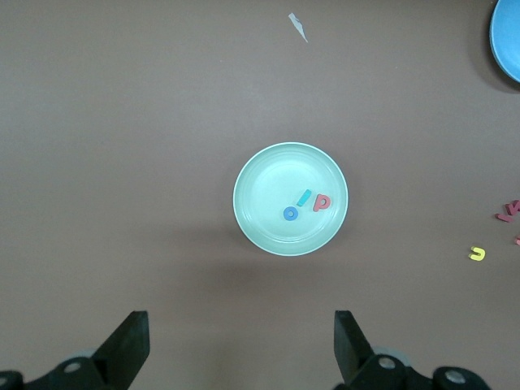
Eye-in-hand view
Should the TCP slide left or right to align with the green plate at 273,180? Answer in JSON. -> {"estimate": "right"}
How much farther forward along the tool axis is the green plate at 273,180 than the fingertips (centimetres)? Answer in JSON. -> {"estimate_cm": 39.7}
